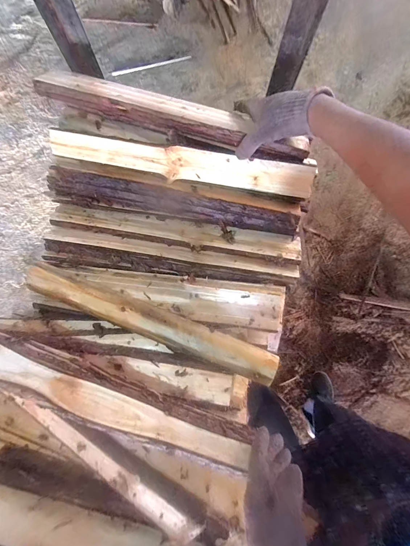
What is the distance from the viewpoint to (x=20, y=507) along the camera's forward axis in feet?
1.513

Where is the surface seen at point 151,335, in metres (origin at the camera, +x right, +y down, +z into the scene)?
(-0.101, 0.117, 0.488)

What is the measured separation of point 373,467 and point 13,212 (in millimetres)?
1787

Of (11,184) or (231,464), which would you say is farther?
(11,184)

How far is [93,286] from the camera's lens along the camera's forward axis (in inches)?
19.54

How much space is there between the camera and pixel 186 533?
0.418 metres

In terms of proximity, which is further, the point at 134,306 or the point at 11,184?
the point at 11,184

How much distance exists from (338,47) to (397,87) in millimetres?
442

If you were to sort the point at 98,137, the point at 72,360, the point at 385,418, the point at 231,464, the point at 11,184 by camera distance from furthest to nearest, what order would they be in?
the point at 11,184, the point at 385,418, the point at 98,137, the point at 72,360, the point at 231,464

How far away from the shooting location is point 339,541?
0.383 meters

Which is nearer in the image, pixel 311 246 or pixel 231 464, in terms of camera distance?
pixel 231 464

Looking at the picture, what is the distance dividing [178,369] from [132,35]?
81.16 inches

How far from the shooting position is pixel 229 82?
5.066 feet

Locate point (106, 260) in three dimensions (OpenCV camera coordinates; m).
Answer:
(-0.197, -0.025, 0.518)

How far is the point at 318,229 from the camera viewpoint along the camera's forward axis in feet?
4.646

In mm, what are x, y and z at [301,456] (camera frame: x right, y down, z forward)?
(239, 455, 644)

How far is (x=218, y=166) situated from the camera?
482mm

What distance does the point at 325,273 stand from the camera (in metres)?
1.331

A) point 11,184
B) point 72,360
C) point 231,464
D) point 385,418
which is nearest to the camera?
point 231,464

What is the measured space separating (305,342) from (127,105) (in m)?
1.215

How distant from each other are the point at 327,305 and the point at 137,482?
1.153 meters

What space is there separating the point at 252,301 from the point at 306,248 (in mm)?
1013

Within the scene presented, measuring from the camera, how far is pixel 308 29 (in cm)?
37.9
